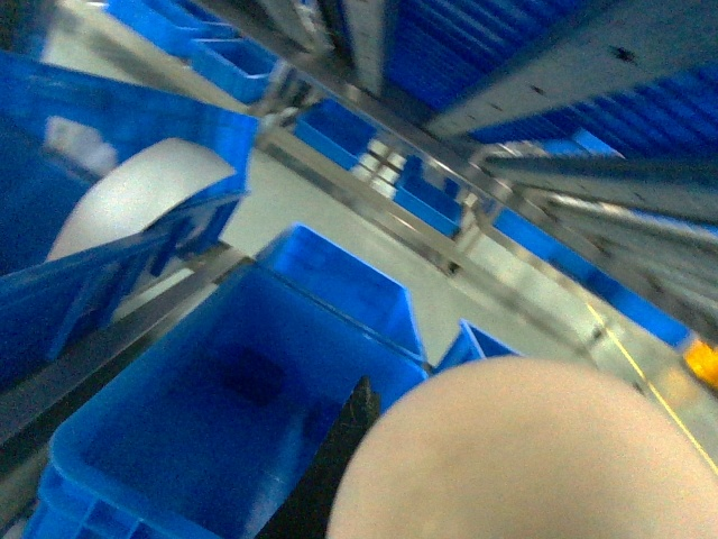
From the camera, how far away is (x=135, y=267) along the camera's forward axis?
1.894ft

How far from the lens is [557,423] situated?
0.238ft

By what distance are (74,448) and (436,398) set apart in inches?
11.03

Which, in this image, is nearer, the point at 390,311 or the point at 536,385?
the point at 536,385

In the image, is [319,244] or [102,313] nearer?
[102,313]

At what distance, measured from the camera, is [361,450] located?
0.082m

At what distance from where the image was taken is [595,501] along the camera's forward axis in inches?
2.55

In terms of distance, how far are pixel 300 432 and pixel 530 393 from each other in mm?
591

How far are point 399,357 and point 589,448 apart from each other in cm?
62.2

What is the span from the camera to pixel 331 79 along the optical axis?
2.547 feet

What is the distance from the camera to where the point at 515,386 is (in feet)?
0.259

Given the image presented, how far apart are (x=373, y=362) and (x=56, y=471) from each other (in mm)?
477

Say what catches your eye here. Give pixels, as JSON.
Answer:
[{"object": "open blue crate", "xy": [224, 414]}, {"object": "tray", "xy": [252, 410]}]

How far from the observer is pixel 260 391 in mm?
645

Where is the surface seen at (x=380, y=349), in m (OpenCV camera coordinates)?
(0.019, 0.099, 0.697)

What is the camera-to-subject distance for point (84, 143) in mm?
628

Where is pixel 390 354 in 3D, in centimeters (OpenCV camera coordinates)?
(3.4, 10.5, 69.2)

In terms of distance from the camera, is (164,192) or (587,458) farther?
(164,192)
